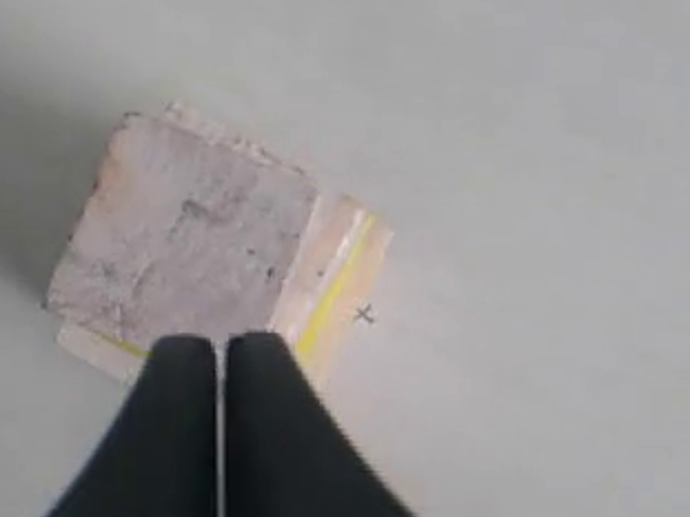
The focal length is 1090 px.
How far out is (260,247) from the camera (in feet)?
0.658

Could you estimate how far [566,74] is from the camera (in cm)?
43.7

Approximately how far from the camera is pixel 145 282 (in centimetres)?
20.0

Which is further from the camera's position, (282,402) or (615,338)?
(615,338)

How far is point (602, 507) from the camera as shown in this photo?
0.424m

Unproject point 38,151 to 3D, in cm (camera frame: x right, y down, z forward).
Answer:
(-12.3, -4.2, 43.0)

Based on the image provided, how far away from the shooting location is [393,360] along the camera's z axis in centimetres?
42.7

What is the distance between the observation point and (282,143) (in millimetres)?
432

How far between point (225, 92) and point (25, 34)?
0.087m

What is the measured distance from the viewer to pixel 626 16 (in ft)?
1.441

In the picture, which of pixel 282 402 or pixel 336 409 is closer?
pixel 282 402

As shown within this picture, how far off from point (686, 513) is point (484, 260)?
110 millimetres

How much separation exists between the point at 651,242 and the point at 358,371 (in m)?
0.120

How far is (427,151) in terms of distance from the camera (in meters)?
0.433

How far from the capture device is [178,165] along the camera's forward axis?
0.663ft

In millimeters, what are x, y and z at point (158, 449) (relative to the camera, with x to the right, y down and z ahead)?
(-15, 16, 92)

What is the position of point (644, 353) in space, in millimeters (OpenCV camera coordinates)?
(108, 33, 428)

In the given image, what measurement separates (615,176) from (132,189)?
27.3 cm

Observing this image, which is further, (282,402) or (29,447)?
(29,447)

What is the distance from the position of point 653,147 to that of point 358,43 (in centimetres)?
11.8

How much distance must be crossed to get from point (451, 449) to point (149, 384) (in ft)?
1.095
